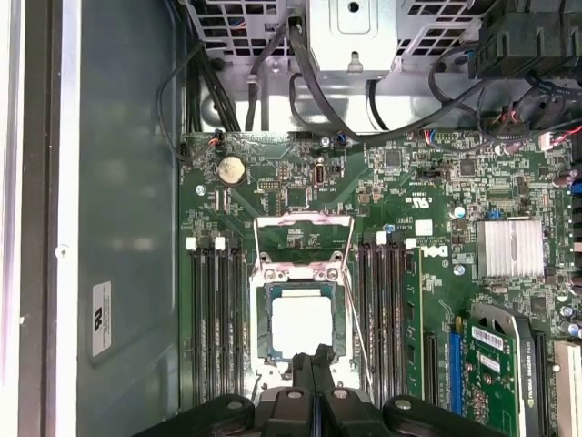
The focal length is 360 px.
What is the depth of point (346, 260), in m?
0.271
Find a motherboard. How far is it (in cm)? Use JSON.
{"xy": [416, 259], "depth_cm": 24.6}
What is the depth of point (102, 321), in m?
0.159
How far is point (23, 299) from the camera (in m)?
0.118
